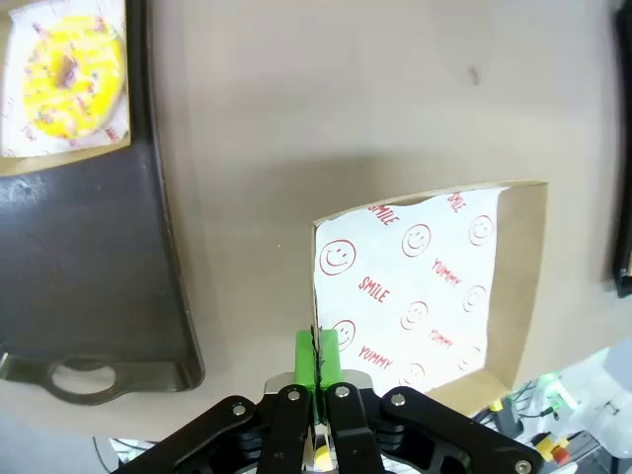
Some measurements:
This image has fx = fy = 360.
Q1. How far do you reckon the spot at (414,126) is from the spot at (248,264) (cm)? Answer in a sentence.
A1. The direct distance between the spot at (414,126) and the spot at (248,264) works out to 17.5 cm.

Q2. How much depth separates the spot at (177,453) from the spot at (18,333) (cm)? Answer in a sentence.
A2. The front-to-back separation from the spot at (177,453) back to the spot at (18,333) is 20.6 cm.

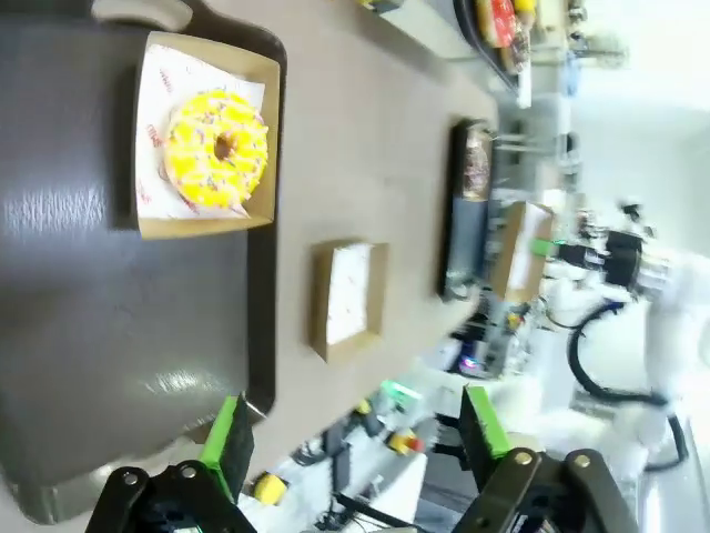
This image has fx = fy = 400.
Q3. How far do you reckon the spot at (291,317) is from the spot at (352,462) (cm)? Answer in a sentence.
A3. The direct distance between the spot at (291,317) and the spot at (352,462) works out to 69.3 cm.

Q4. How much depth separates the spot at (270,251) from the spot at (387,423) (cm)? Answer in a sentence.
A4. The front-to-back separation from the spot at (270,251) back to the spot at (387,423) is 67.8 cm.

